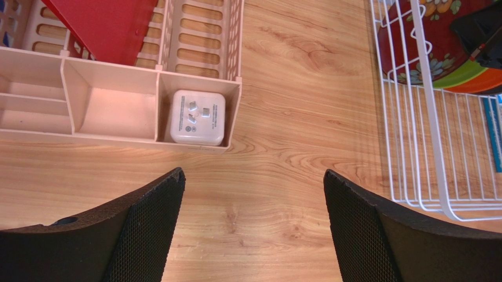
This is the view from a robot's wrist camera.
Query: For a 84 millimetres opening, is the white cube at (197,116) narrow enough?
(a) Yes (b) No
Result: (a)
Query: Give an estimate of the distance between the pink organiser at (106,106) and the white cube at (197,116).
(a) 105 millimetres (b) 50 millimetres
Result: (a)
Query: Give me the range from the camera to the white cube at (197,116).
(a) 274 millimetres (b) 175 millimetres
Result: (a)
